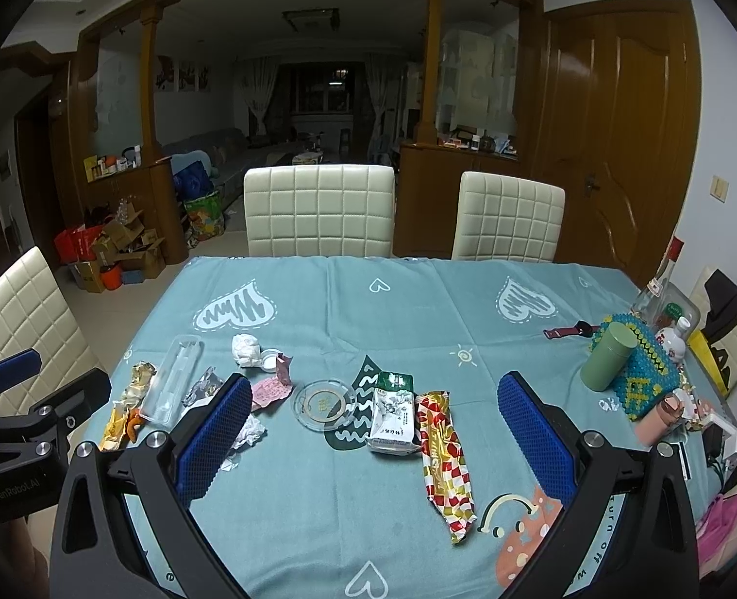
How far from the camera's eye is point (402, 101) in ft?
13.780

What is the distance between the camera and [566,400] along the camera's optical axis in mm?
385

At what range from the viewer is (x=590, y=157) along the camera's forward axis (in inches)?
46.86

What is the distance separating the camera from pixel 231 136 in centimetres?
436.8

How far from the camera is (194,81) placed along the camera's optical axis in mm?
2934

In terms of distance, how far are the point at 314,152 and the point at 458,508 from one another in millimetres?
3673

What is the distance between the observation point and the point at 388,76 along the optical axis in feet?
14.637

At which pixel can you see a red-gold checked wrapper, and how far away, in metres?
[445,462], 0.312 metres

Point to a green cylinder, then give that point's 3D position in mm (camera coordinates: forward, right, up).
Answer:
[608,355], at (362, 386, -93)

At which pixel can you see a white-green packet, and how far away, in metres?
(392, 416), 0.341 metres

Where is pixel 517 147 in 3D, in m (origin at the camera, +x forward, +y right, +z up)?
(1.869, 1.134, 1.160)

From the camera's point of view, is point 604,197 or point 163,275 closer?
point 604,197

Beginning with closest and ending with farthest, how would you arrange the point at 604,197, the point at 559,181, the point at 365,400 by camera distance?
the point at 365,400
the point at 604,197
the point at 559,181

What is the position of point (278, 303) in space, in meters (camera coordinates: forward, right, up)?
(0.562, -0.173, -0.009)

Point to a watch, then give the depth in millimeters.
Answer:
[572, 331], 519 millimeters

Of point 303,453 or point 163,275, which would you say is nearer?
point 303,453

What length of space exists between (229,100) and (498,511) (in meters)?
6.275

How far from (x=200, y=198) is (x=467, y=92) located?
2412mm

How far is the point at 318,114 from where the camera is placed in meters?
4.862

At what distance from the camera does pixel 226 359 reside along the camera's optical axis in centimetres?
43.9

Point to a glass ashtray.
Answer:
[324,404]

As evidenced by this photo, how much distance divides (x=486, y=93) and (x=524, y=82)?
0.334 m
